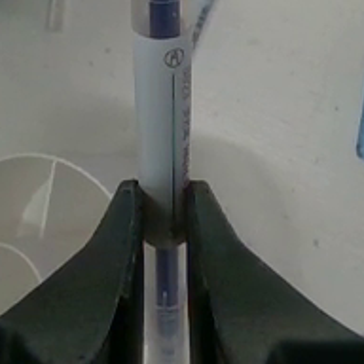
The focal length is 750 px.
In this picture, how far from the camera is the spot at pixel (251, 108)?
Its depth is about 0.431 m.
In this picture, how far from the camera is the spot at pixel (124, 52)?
Its depth is about 0.470 m.
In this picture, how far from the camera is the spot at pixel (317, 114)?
Its depth is about 0.413 m.
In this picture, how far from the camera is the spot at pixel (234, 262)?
Its depth is about 0.101 m.
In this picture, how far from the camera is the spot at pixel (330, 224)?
Its depth is about 0.413 m.
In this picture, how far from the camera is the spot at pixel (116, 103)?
Its depth is about 0.475 m.
